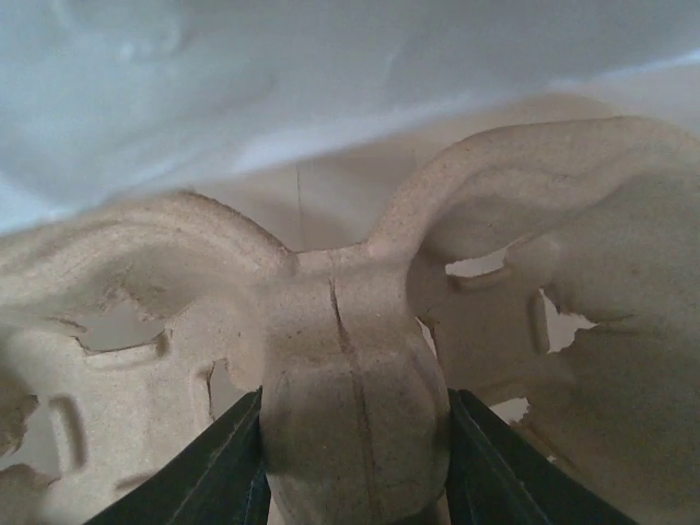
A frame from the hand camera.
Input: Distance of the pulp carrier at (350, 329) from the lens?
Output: 8.4 cm.
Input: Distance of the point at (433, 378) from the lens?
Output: 8.2 cm.
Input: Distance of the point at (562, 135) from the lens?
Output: 8.7 cm.
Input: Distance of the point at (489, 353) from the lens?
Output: 13.1 cm.
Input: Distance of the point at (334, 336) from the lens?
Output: 8.3 cm.
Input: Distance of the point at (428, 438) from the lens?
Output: 8.0 cm.
